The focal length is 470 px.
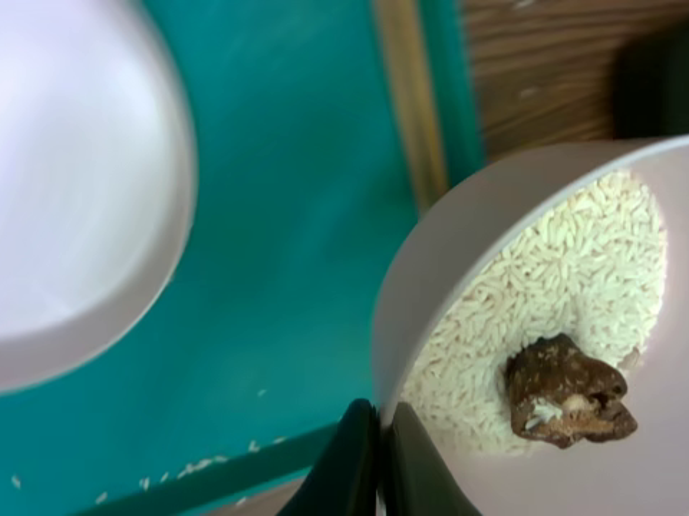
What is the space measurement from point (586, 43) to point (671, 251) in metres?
0.140

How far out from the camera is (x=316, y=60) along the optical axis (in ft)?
0.653

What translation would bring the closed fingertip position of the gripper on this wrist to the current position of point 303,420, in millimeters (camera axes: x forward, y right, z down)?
(155, -28, 52)

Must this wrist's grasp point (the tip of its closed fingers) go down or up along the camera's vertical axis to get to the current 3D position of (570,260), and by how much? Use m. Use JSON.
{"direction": "up", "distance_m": 0.034}

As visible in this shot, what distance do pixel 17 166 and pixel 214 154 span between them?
0.242 ft

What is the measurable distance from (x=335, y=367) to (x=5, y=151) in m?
0.169

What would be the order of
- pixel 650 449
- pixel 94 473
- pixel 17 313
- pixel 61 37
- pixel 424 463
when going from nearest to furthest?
pixel 424 463
pixel 650 449
pixel 61 37
pixel 17 313
pixel 94 473

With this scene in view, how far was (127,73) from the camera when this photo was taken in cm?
18.7

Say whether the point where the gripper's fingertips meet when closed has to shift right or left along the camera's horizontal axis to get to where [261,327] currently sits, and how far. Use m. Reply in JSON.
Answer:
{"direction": "left", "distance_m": 0.047}

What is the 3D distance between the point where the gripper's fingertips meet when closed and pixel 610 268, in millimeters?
81

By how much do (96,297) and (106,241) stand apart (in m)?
0.025

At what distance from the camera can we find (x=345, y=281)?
230mm

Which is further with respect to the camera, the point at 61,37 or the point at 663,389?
the point at 61,37

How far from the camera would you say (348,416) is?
0.084 meters

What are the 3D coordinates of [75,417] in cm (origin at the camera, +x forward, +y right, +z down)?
(22.9, -12.7, 7.6)

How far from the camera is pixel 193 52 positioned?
191 millimetres

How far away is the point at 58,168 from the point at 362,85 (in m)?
0.129

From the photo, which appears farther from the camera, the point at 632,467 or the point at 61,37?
the point at 61,37

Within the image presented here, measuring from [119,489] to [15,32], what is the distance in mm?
211

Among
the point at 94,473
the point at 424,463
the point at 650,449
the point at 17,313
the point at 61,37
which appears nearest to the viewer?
the point at 424,463

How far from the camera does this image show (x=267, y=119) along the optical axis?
0.668ft

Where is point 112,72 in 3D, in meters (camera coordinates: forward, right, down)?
(0.186, -0.089, -0.072)

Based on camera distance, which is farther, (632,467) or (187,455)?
(187,455)

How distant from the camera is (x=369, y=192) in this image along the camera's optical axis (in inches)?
8.64

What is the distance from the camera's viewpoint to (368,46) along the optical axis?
7.88 inches

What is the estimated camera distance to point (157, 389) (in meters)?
0.232

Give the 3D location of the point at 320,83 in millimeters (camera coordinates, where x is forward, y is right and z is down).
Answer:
(202, -10, -75)
